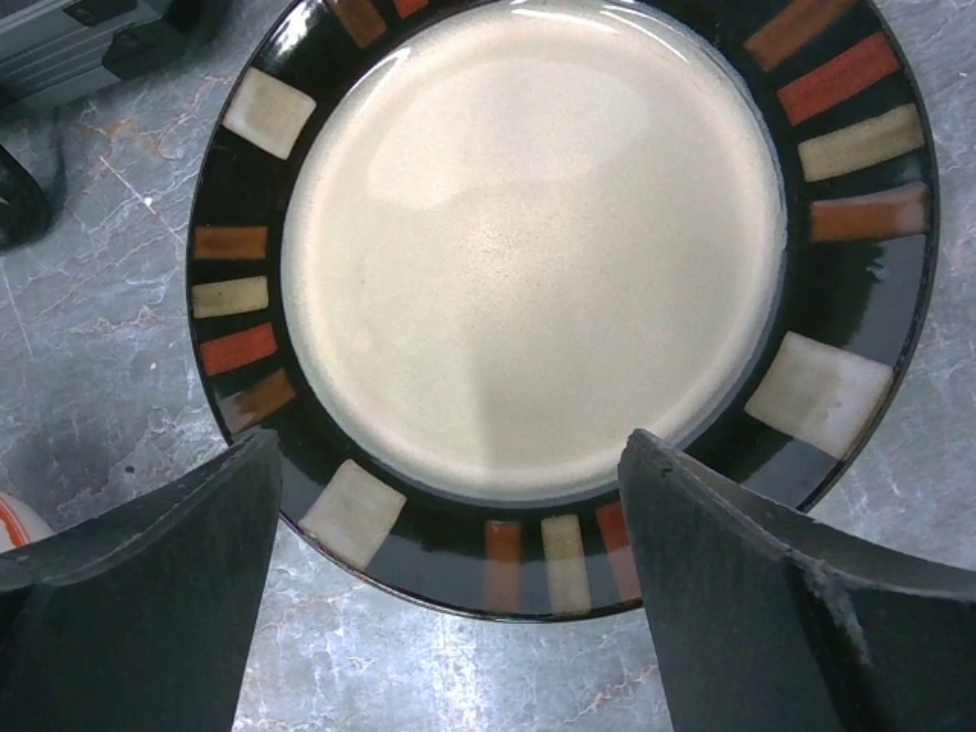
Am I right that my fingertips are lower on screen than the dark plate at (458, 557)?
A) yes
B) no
B) no

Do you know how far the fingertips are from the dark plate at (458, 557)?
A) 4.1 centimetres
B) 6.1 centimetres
B) 6.1 centimetres

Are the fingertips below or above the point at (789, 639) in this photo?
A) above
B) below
A) above

